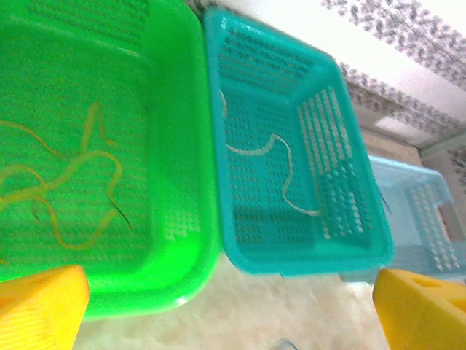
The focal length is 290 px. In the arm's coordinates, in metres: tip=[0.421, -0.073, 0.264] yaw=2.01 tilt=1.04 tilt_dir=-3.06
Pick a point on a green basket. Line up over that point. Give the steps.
Green basket: at (128, 57)
Going straight down, the gripper lands at: (123, 306)
Gap right in the image ≈ -0.033 m
Gap up in the image ≈ 0.326 m
Image right, in the arm's axes = (cos(yaw), sin(yaw)) = (cos(2.01), sin(2.01)) = (-0.425, 0.905)
Image up, in the arm's axes = (-sin(yaw), cos(yaw)) = (-0.905, -0.425)
Move = gap right × image right + gap up × image up = -0.033 × (-0.425, 0.905) + 0.326 × (-0.905, -0.425) = (-0.281, -0.168) m
Target = tip + move = (0.421, -0.073) + (-0.281, -0.168) = (0.140, -0.241) m
Distance to move = √((-0.281)² + (-0.168)²) = 0.327 m
Lined up before moving (within 0.02 m)? 0.327 ≥ 0.02, so no
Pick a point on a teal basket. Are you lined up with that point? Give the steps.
Teal basket: at (301, 208)
Going straight down, the gripper lands at: (123, 306)
Gap right in the image ≈ 0.273 m
Gap up in the image ≈ 0.163 m
Image right, in the arm's axes = (cos(yaw), sin(yaw)) = (cos(2.01), sin(2.01)) = (-0.425, 0.905)
Image up, in the arm's axes = (-sin(yaw), cos(yaw)) = (-0.905, -0.425)
Move = gap right × image right + gap up × image up = 0.273 × (-0.425, 0.905) + 0.163 × (-0.905, -0.425) = (-0.264, 0.178) m
Target = tip + move = (0.421, -0.073) + (-0.264, 0.178) = (0.157, 0.105) m
Distance to move = √((-0.264)² + 0.178²) = 0.318 m
Lined up (within 0.02 m)? 0.318 ≥ 0.02, so no
